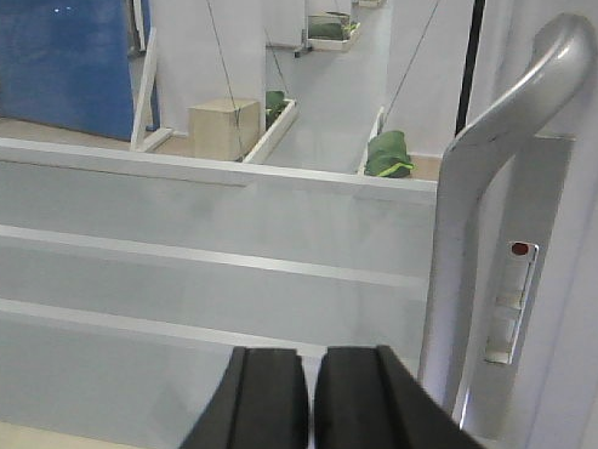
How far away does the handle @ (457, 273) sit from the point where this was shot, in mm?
303

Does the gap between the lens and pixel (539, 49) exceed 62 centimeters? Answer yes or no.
No.

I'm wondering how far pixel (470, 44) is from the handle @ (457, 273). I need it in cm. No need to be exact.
13

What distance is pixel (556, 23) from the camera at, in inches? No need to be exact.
11

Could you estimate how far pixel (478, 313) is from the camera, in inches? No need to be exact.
13

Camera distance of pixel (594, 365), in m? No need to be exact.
0.35

